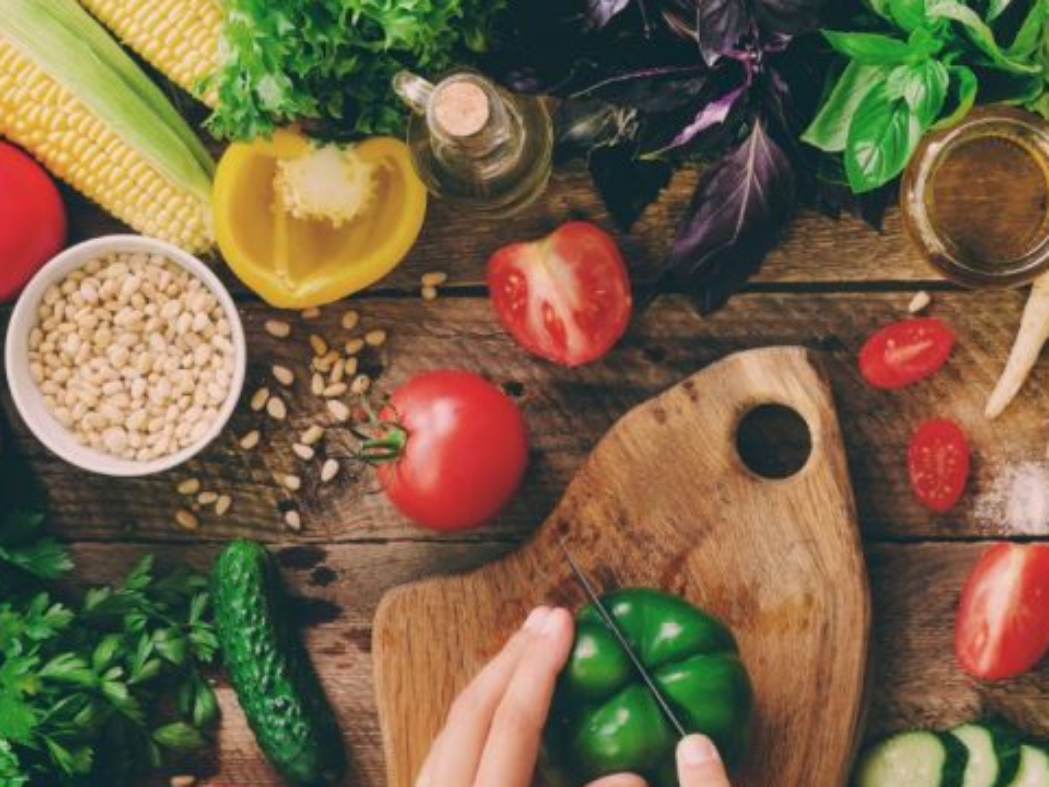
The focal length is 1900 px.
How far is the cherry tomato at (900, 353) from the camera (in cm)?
87.9
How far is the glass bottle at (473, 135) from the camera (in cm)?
84.6
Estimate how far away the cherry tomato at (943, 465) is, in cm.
88.9
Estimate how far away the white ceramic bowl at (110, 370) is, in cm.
87.1
